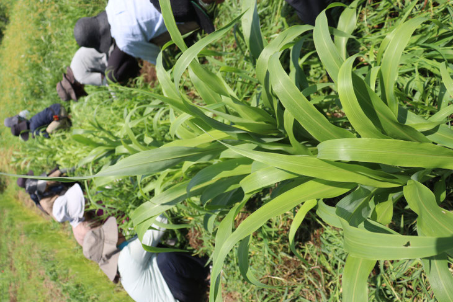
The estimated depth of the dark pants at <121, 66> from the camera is 3.19m.
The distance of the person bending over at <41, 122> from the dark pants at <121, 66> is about 1.90m.
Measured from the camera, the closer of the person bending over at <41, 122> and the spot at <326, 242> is the spot at <326, 242>.
